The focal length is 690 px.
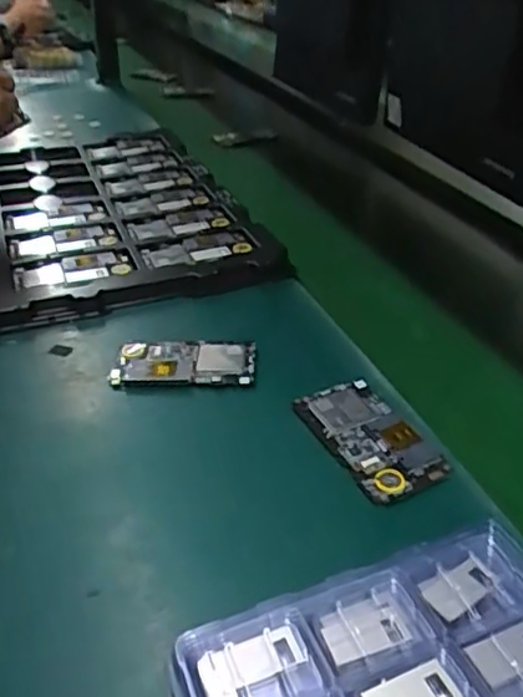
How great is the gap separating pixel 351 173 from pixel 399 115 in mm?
157

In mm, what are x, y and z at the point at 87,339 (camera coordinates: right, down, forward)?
(-170, -9, 675)

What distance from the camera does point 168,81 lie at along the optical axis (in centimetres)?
154.2

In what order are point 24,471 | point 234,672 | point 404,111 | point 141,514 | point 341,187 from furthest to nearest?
point 341,187
point 404,111
point 24,471
point 141,514
point 234,672

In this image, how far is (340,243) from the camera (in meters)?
1.293

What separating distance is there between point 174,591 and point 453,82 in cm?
79.9

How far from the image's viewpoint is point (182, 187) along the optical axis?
3.169 ft

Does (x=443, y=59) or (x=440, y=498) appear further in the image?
(x=443, y=59)

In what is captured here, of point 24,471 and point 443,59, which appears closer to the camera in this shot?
point 24,471

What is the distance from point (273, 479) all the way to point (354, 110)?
82.1cm

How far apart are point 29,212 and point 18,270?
17.5cm

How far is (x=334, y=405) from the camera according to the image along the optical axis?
0.562m

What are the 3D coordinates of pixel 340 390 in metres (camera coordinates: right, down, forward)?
(0.065, 0.034, 0.575)

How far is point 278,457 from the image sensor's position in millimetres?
522

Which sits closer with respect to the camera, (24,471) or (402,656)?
(402,656)

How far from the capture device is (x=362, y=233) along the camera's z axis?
4.194ft

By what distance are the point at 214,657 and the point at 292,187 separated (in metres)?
0.983

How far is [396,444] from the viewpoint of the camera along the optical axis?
1.704ft

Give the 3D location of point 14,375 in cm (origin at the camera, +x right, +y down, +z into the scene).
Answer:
(-21.9, 2.4, 61.5)

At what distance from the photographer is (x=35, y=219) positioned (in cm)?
88.4

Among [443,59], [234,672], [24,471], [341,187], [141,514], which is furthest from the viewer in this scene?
[341,187]

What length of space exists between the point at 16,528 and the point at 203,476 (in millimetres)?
130

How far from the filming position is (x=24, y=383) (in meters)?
0.605
